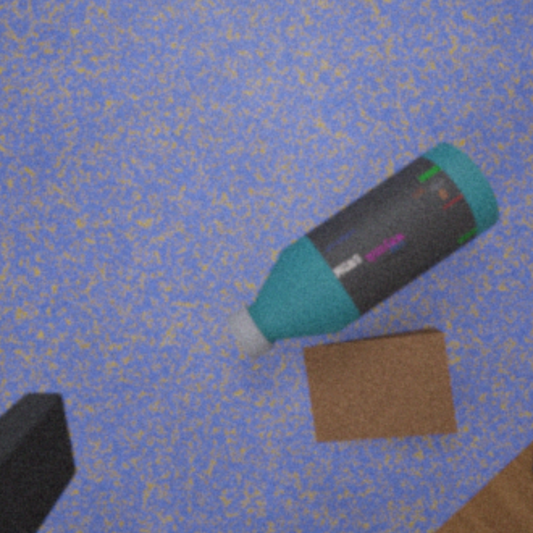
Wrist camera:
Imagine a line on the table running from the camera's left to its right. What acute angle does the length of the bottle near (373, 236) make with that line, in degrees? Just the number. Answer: 34
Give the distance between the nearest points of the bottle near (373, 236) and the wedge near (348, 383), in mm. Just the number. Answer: 18
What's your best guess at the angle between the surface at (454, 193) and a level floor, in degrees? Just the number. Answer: 5
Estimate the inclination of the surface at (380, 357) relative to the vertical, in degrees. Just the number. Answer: 77
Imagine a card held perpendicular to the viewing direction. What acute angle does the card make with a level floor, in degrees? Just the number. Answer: 3
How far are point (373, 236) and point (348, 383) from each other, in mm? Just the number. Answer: 106
